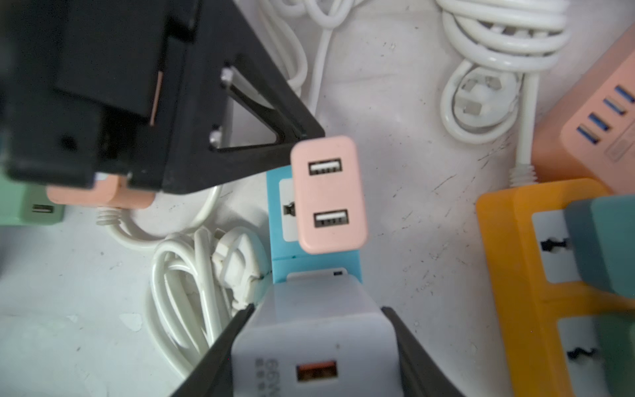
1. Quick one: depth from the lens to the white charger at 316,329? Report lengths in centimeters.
6.7cm
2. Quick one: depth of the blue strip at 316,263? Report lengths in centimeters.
11.7cm
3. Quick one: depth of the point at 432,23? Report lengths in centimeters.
17.0cm
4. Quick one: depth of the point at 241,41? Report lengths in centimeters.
8.3cm
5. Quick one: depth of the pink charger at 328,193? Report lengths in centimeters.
8.7cm
